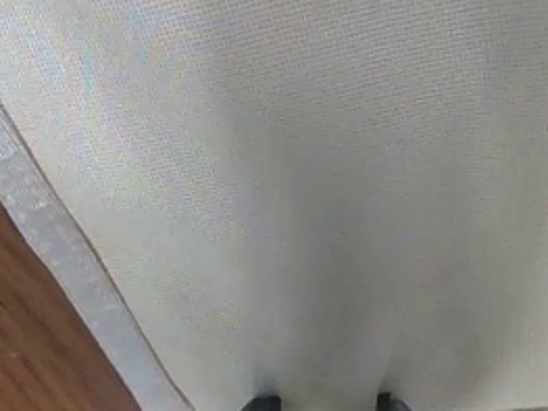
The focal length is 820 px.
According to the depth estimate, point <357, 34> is ten centimetres from the camera.
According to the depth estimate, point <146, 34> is ten centimetres from the camera.
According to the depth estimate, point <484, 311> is thirteen centimetres from the camera.
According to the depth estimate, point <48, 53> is eleven centimetres from the camera.
